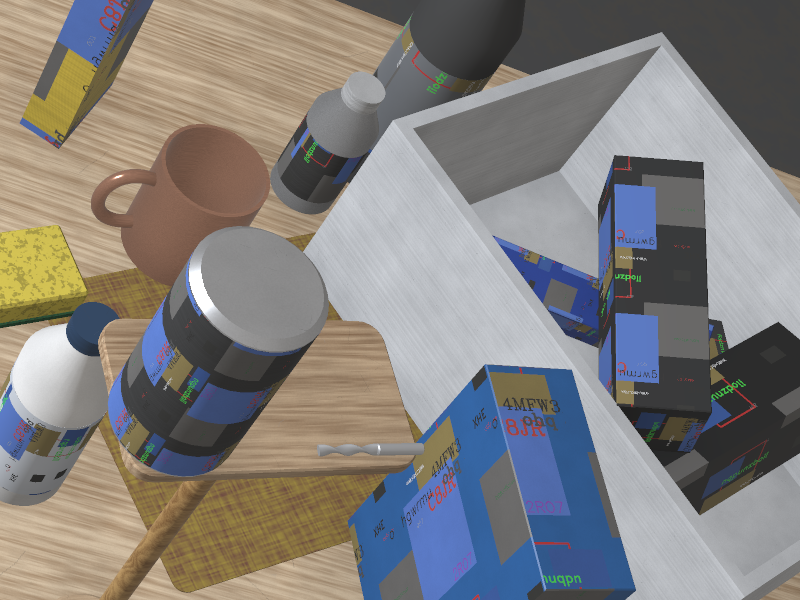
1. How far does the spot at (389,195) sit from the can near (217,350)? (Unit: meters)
0.53 metres
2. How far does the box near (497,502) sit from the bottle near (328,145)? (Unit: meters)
0.37 metres
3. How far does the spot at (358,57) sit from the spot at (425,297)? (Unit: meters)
0.32 metres
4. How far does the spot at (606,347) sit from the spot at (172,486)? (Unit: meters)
0.31 metres
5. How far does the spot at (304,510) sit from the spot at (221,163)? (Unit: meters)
0.26 metres
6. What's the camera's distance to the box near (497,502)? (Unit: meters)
1.12 metres
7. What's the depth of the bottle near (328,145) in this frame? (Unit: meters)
1.38 metres
